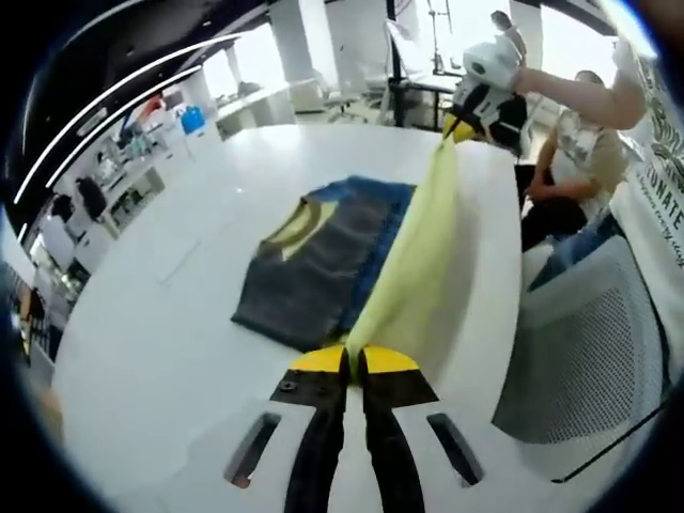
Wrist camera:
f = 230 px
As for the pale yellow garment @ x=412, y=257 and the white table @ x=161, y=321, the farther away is the white table.
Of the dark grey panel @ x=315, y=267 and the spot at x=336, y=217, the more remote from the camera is the spot at x=336, y=217.
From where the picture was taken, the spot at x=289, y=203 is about 43.9 cm away.
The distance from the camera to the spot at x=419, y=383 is 7.6 cm.
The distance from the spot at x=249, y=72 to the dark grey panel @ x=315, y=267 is 545.1 cm.
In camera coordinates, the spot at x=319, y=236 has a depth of 35.8 cm.
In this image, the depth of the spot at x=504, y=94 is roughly 20.9 cm.
